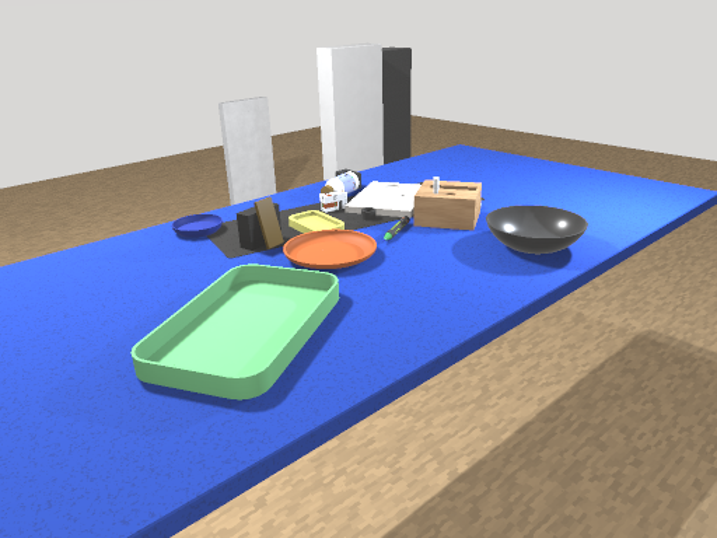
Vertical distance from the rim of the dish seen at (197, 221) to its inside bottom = 0.6 in
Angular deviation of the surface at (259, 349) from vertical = 90°
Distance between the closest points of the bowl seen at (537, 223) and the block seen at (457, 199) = 1.5 in
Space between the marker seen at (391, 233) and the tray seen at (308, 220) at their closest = 3.6 in
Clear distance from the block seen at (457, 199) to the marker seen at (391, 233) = 0.4 in
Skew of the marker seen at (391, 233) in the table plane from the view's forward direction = 25°
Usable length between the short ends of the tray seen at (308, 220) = 4.2 in
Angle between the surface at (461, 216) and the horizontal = 90°
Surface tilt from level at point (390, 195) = 1°
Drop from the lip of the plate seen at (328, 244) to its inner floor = 0.7 in
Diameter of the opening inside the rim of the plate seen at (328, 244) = 6.4 in
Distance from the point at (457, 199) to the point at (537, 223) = 6.4 in
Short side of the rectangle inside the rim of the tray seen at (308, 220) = 2.2 in
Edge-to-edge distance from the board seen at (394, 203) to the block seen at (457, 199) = 0.5 in
